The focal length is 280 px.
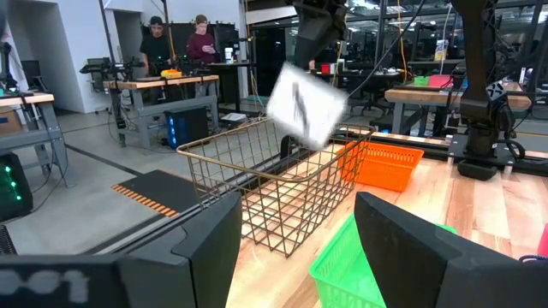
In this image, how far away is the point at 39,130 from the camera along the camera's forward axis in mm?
2058

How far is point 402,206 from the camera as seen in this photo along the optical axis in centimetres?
47.3

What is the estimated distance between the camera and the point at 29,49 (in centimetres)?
460.9

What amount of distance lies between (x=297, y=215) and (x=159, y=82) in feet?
8.845

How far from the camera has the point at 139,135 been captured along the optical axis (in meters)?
3.560

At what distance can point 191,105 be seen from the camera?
11.190 feet

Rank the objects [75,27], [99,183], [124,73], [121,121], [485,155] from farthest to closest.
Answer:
[75,27] → [121,121] → [124,73] → [99,183] → [485,155]

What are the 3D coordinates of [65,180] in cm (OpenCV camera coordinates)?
(-183.7, 21.8, 239.4)

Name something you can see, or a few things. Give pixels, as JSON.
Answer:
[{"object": "white flat packet", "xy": [304, 103]}]

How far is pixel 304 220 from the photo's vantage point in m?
0.403

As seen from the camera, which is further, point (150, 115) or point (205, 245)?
point (150, 115)

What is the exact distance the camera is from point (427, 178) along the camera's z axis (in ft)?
1.896

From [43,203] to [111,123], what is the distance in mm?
2291

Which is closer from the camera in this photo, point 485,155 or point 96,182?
point 485,155

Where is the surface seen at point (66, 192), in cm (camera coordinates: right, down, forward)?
(-176.6, 31.1, 231.1)

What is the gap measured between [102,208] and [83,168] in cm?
104.1

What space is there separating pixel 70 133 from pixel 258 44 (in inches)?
127.68

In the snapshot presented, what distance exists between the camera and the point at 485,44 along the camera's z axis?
51.5cm
